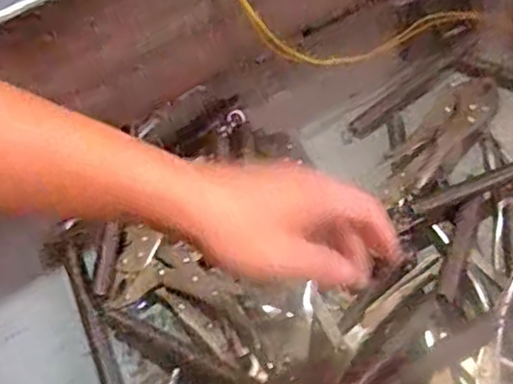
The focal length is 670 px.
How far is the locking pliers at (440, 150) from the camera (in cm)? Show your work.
Opposite edges: (491, 79), (384, 204)
True span across the line of sight: about 18.1 cm
Span in the image = sqrt((491 - 384)^2 + (204 - 79)^2) = 165 px
Depth = focal length * true span / span in the image = 670 * 18.1 / 165 = 73.5 cm
